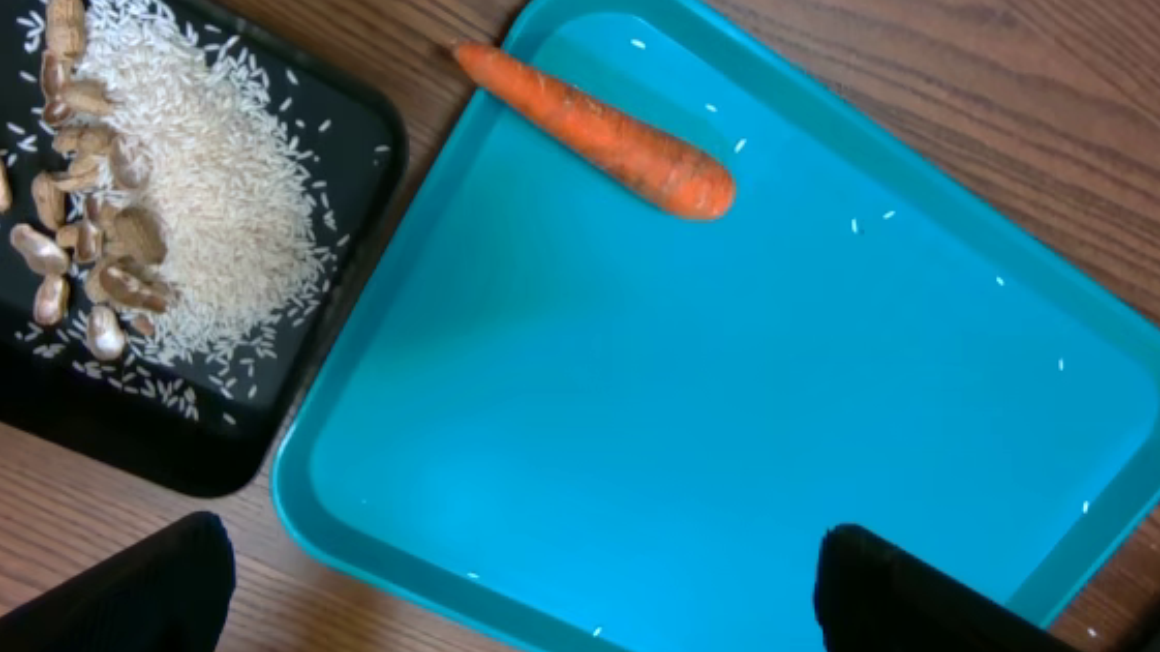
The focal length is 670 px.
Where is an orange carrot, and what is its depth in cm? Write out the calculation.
Location: (660, 166)
Endpoints: (466, 71), (731, 204)
Apparent span = √((731 - 466)² + (204 - 71)²) = 297 px
Physical span ≈ 12.0 cm
Distance from the camera = focal length · physical span / apparent span = 670 · 12.0 / 297 = 27.1 cm
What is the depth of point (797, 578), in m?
0.36
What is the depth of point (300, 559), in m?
0.34
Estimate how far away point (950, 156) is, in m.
0.31
